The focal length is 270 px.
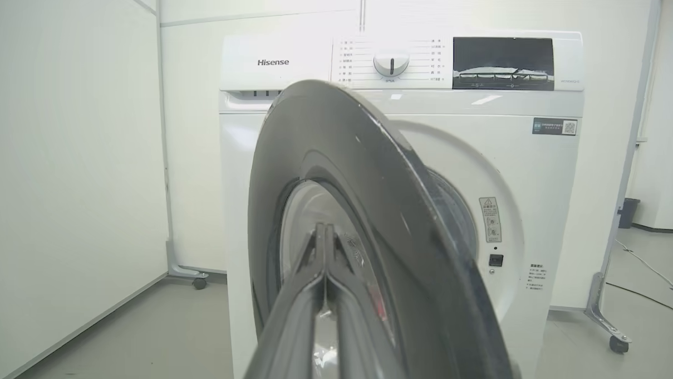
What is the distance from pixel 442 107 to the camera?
0.40 metres

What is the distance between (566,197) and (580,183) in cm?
71.5

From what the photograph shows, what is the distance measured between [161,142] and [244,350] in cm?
97.5

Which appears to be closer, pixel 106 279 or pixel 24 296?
pixel 24 296

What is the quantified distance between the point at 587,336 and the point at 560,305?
0.13m

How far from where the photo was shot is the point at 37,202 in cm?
66.7

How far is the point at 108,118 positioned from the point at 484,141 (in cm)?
108.8

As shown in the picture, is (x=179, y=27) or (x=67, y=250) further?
(x=179, y=27)

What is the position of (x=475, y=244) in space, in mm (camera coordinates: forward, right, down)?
(464, 236, 95)

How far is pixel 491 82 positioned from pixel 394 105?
0.13 metres

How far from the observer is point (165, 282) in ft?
4.14

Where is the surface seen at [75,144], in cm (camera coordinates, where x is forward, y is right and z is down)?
(76.8, -77.1, -13.6)

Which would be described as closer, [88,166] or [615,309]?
[88,166]

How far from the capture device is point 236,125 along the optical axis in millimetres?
480

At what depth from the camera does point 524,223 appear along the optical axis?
1.435ft

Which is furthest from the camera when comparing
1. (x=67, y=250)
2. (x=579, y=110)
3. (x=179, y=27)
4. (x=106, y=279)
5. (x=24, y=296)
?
(x=179, y=27)

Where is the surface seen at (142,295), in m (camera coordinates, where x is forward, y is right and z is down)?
(1.137, -0.856, 0.465)

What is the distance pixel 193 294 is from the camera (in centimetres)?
116.5

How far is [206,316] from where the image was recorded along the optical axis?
1.01 metres

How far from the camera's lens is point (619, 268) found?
62.77 inches

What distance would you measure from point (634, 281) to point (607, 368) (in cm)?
100.2

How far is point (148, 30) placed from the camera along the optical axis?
3.325 ft

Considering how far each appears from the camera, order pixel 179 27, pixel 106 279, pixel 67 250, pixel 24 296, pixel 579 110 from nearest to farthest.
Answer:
pixel 579 110 < pixel 24 296 < pixel 67 250 < pixel 106 279 < pixel 179 27
